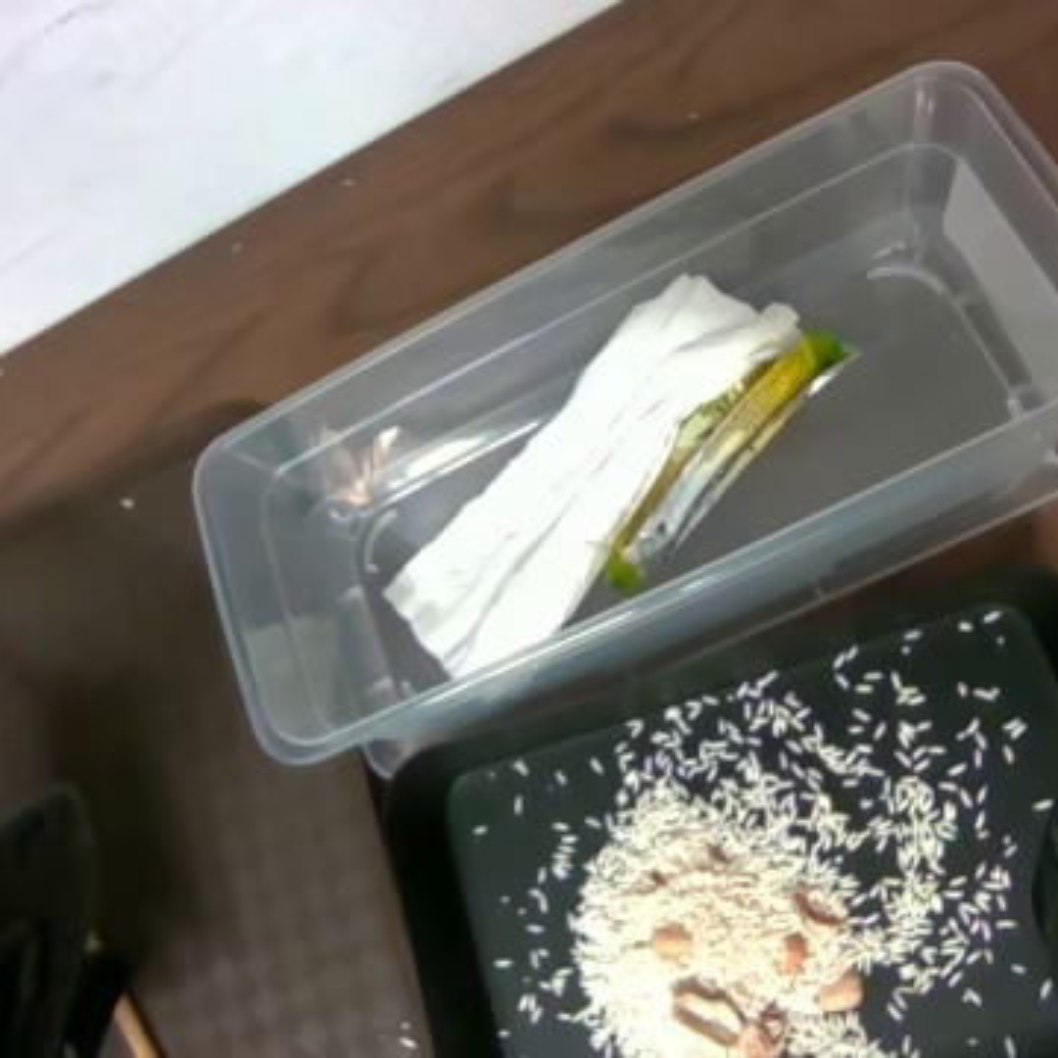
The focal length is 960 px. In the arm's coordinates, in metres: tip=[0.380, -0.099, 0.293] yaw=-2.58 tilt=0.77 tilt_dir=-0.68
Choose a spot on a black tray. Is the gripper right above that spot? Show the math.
Black tray: at (1035, 656)
Where the gripper would land: (788, 827)
Error right in the picture ≈ 0.095 m
Error up in the picture ≈ 0.062 m
Picture right, in the arm's axes = (cos(yaw), sin(yaw)) = (cos(-2.58), sin(-2.58)) = (-0.846, -0.533)
Picture up, in the arm's axes = (-sin(yaw), cos(yaw)) = (0.533, -0.846)
Move = error right × picture right + error up × picture up = 0.095 × (-0.846, -0.533) + 0.062 × (0.533, -0.846) = (-0.047, -0.103) m
Goal = tip + move = (0.380, -0.099) + (-0.047, -0.103) = (0.333, -0.202) m
Distance to move = √((-0.047)² + (-0.103)²) = 0.113 m
Lined up (within 0.02 m)? 0.113 ≥ 0.02, so no
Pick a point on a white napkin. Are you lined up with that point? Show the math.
White napkin: at (486, 589)
Where the gripper would land: (788, 827)
Error right in the picture ≈ -0.119 m
Error up in the picture ≈ 0.097 m
Picture right, in the arm's axes = (cos(yaw), sin(yaw)) = (cos(-2.58), sin(-2.58)) = (-0.846, -0.533)
Picture up, in the arm's axes = (-sin(yaw), cos(yaw)) = (0.533, -0.846)
Move = error right × picture right + error up × picture up = -0.119 × (-0.846, -0.533) + 0.097 × (0.533, -0.846) = (0.152, -0.019) m
Goal = tip + move = (0.380, -0.099) + (0.152, -0.019) = (0.532, -0.118) m
Distance to move = √(0.152² + (-0.019)²) = 0.153 m
Lined up (within 0.02 m)? 0.153 ≥ 0.02, so no
